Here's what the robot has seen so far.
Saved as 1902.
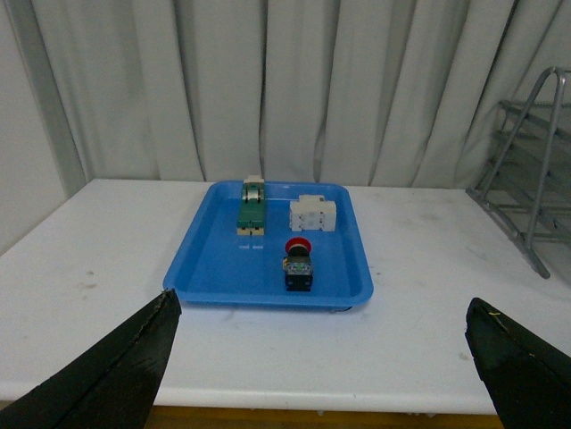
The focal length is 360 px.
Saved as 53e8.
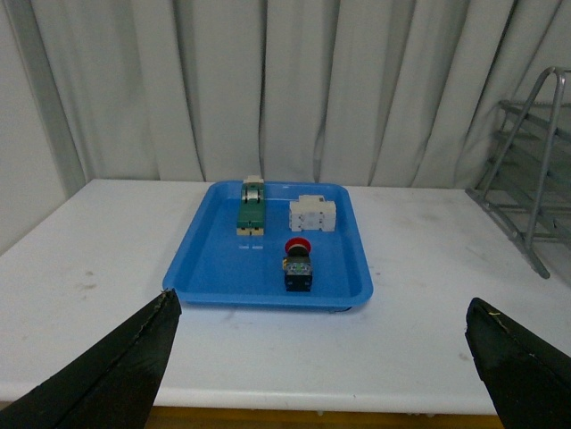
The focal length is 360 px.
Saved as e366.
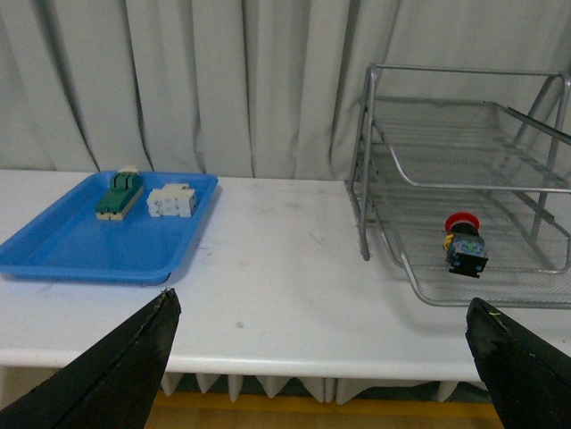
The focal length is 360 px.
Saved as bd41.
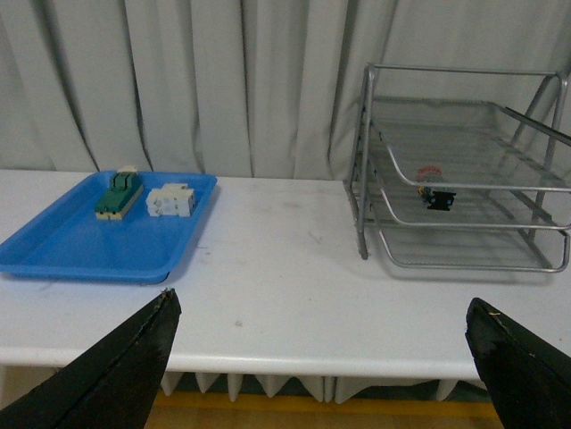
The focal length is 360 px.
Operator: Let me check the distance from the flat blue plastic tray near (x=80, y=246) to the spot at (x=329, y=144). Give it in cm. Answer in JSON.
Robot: {"result_cm": 48.1}
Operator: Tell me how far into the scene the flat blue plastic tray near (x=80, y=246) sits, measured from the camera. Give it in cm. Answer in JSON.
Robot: {"result_cm": 55.7}
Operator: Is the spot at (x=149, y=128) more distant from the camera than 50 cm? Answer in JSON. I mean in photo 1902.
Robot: {"result": true}
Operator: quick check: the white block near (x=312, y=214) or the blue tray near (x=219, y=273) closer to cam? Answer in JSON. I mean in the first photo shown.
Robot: {"result": "blue tray"}
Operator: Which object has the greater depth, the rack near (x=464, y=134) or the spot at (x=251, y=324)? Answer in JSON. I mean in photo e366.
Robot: {"result": "rack near (x=464, y=134)"}
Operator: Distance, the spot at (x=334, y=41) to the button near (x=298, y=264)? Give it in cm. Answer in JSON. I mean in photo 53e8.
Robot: {"result_cm": 38.8}
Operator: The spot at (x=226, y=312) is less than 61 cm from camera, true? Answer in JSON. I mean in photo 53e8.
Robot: {"result": true}
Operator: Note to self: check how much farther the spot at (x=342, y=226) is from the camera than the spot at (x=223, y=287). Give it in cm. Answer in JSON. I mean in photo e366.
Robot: {"result_cm": 14.2}
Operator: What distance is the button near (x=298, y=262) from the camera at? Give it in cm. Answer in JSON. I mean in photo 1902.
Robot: {"result_cm": 47.8}
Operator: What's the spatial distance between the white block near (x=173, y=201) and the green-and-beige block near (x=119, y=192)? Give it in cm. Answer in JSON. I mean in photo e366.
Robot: {"result_cm": 10.9}
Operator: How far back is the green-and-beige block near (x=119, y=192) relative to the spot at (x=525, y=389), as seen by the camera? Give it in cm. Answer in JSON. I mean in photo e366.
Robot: {"result_cm": 56.4}
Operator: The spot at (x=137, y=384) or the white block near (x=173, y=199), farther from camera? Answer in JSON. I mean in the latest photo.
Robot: {"result": "white block near (x=173, y=199)"}
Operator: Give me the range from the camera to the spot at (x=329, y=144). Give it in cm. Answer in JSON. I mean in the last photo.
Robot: {"result_cm": 71.9}
